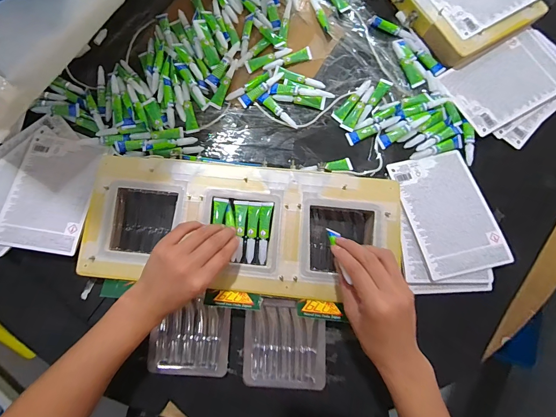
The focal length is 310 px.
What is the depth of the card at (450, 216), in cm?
44.1
